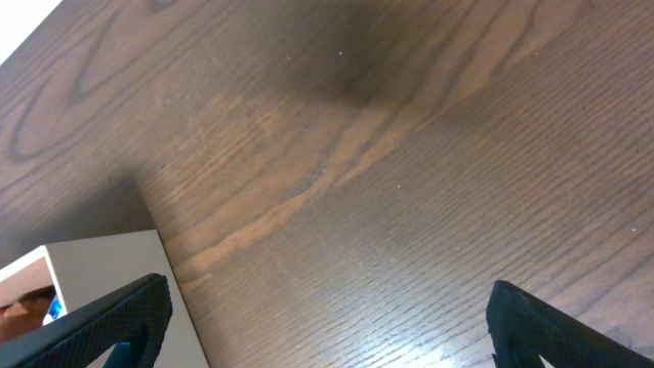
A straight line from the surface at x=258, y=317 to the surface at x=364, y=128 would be 18.2 cm long.
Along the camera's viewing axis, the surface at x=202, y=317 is 29.9 cm out.
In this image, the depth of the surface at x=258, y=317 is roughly 28.4 cm.
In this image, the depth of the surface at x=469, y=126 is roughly 24.5 cm.
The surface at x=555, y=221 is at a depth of 22.9 cm.
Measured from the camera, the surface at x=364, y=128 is 26.6 cm away.
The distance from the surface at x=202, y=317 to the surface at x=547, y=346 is 29.2 cm.
